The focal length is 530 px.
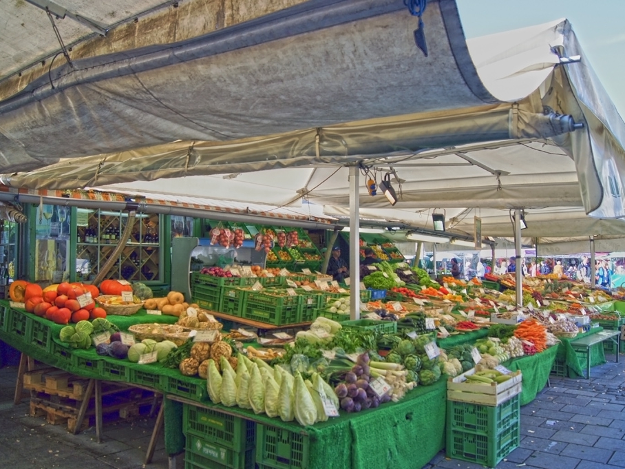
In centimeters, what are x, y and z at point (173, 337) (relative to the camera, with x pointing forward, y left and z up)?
(520, 135, -100)

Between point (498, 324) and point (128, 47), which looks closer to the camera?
point (128, 47)

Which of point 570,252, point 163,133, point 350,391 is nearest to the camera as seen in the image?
point 163,133

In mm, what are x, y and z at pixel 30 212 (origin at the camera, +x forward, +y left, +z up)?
(7259, 3795, 297)

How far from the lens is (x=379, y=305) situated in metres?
7.89

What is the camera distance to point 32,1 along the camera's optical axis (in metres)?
2.08

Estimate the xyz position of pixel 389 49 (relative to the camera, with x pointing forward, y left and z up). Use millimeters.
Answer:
(1708, -248, 591)

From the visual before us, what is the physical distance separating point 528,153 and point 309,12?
4.13 meters

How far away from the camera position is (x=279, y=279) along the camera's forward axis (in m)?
8.34

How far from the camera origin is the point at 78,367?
517 centimetres

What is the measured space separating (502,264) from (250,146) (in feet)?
83.4

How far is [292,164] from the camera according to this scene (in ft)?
12.5

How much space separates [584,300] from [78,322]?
1050cm

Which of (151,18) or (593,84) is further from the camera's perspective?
(593,84)

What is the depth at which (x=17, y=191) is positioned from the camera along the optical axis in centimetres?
603

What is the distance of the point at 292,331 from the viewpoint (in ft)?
23.5

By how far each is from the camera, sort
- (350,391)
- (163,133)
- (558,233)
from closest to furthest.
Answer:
1. (163,133)
2. (350,391)
3. (558,233)

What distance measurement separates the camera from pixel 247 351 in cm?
506

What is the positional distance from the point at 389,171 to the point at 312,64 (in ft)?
14.8

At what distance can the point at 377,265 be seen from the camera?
34.2ft

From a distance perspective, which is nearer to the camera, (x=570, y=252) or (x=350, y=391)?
(x=350, y=391)

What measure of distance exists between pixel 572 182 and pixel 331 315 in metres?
3.29

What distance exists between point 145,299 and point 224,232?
1670mm
